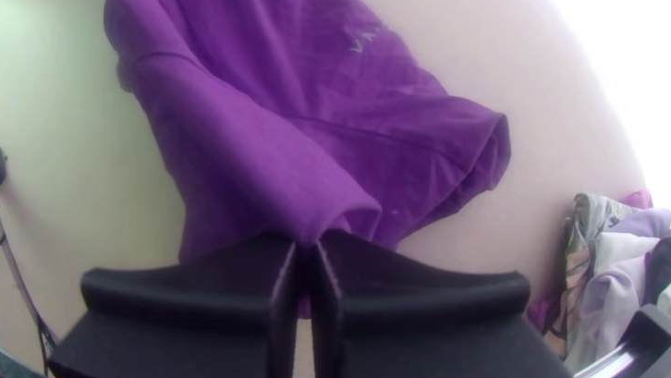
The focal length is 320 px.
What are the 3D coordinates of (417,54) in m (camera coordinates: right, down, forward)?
(0.077, -0.120, 0.264)

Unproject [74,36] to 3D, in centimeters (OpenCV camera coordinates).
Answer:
(-27.9, -15.4, 22.3)

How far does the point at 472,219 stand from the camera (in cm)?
26.6

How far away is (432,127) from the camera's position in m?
0.209

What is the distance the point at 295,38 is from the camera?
22.6 centimetres

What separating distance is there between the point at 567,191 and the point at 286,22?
0.333 metres

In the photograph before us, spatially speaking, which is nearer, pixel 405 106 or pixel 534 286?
pixel 405 106

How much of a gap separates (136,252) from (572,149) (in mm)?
451

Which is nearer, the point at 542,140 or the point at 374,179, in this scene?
the point at 374,179

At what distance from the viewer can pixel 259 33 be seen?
200mm

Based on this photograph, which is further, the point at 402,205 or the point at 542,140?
the point at 542,140

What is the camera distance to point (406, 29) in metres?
0.264

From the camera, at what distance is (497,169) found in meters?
0.226

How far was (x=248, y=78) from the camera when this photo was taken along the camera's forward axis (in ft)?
0.672

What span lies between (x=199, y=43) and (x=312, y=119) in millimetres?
99

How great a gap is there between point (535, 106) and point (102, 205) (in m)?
0.434

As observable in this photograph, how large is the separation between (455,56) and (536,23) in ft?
0.478

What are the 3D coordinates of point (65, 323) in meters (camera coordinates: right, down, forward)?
(-0.270, 0.156, 0.217)

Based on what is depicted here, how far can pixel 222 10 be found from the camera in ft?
0.644

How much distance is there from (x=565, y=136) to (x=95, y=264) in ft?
1.621

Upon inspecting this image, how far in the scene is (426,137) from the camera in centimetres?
20.8
